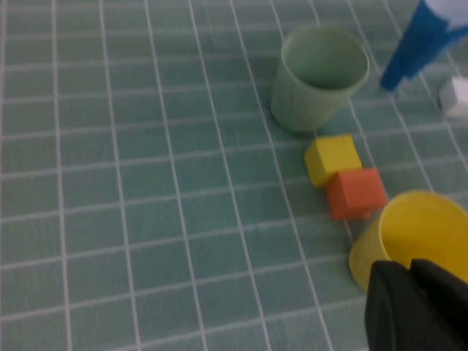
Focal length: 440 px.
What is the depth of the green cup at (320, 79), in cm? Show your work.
Real size ≈ 10.0 cm
Edges: (311, 131), (331, 27)
Size in pixels = √((331 - 311)² + (131 - 27)²) = 106 px
Depth = focal length × real size / size in pixels = 440 × 10.0 / 106 = 41.5 cm
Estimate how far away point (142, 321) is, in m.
0.352
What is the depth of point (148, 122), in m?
0.440
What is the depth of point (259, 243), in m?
0.396
